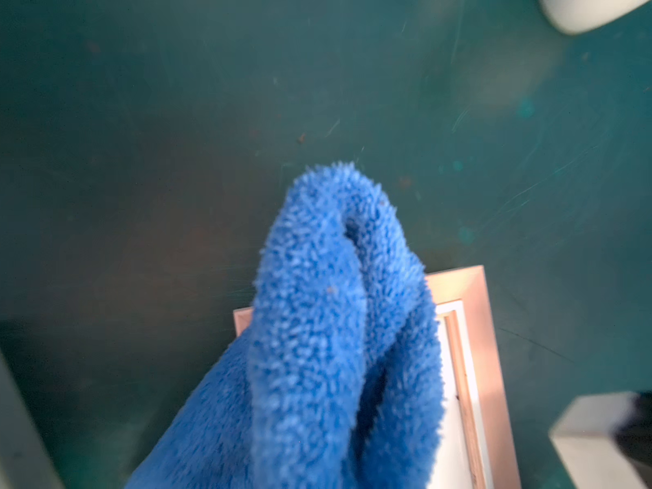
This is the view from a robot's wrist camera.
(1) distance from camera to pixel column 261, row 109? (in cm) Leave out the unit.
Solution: 15.3
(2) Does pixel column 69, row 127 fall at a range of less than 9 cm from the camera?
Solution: no
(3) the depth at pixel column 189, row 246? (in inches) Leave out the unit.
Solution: 5.4
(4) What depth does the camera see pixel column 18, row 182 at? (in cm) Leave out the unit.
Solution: 12.3
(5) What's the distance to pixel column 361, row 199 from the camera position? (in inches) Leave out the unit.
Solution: 2.6
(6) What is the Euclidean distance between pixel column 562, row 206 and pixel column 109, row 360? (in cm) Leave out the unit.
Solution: 30.1
